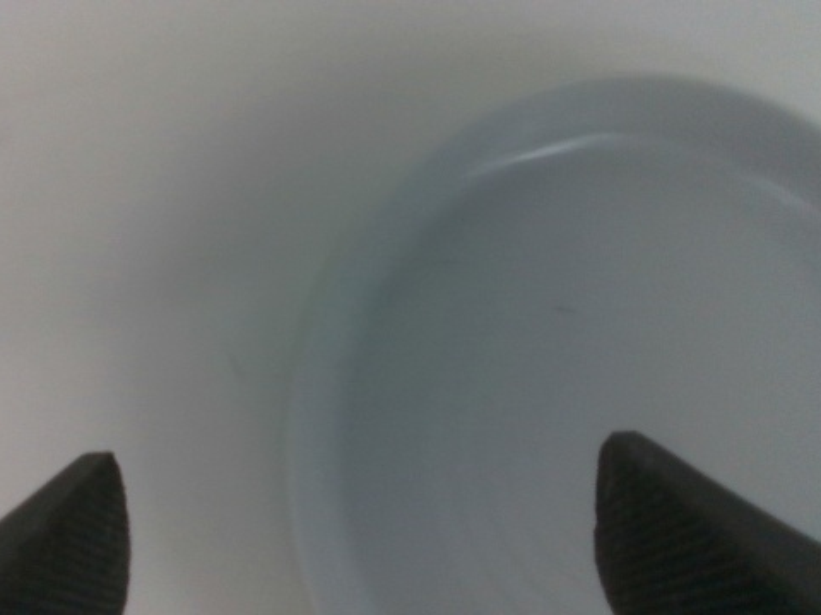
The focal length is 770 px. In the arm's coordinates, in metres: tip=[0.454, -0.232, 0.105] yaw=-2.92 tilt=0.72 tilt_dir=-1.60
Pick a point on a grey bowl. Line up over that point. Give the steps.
Grey bowl: at (597, 342)
Spot straight below the gripper: (305, 522)
Gap right in the picture ≈ 0.079 m
Gap up in the picture ≈ 0.044 m
Picture right, in the arm's axes = (cos(yaw), sin(yaw)) = (cos(-2.92), sin(-2.92)) = (-0.976, -0.220)
Picture up, in the arm's axes = (-sin(yaw), cos(yaw)) = (0.220, -0.976)
Move = gap right · picture right + gap up · picture up = 0.079 · (-0.976, -0.220) + 0.044 · (0.220, -0.976) = (-0.067, -0.060) m
Target = tip + move = (0.454, -0.232) + (-0.067, -0.060) = (0.387, -0.292) m
Distance to move = √((-0.067)² + (-0.060)²) = 0.090 m
Already lined up (within 0.02 m)? 0.090 ≥ 0.02, so no
